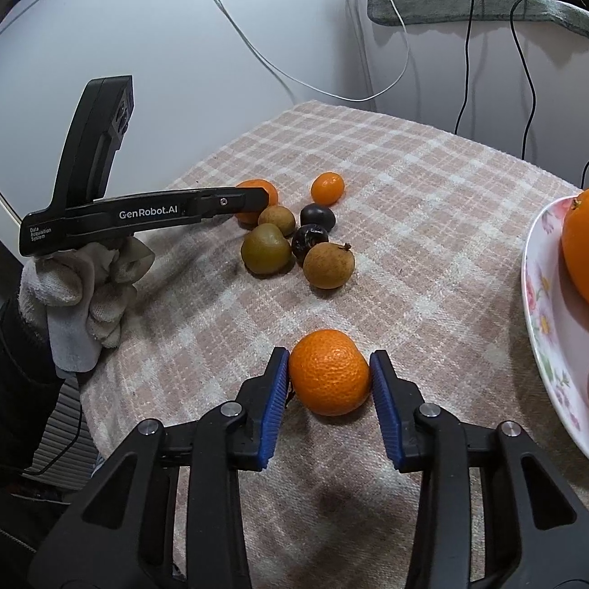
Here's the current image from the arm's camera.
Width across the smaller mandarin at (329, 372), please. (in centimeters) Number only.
3.2

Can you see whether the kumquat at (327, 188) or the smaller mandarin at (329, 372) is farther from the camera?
kumquat

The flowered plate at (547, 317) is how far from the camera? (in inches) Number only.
4.0

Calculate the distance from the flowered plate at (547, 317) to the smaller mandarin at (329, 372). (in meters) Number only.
0.105

